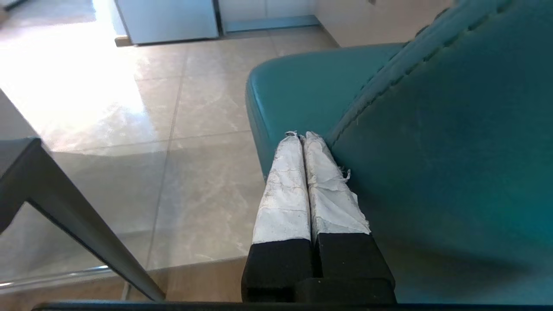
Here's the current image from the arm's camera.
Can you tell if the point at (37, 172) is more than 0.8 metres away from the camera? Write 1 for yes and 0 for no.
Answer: 0
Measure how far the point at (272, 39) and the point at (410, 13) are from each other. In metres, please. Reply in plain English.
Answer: The point at (272, 39) and the point at (410, 13) are 1.21 metres apart.
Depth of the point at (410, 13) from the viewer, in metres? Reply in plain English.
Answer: From where the picture was taken, the point at (410, 13) is about 0.93 metres away.
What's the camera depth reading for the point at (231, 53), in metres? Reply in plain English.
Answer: From the lens, the point at (231, 53) is about 1.84 metres away.
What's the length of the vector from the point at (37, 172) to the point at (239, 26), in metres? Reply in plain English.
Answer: From the point at (37, 172) to the point at (239, 26) it is 1.97 metres.
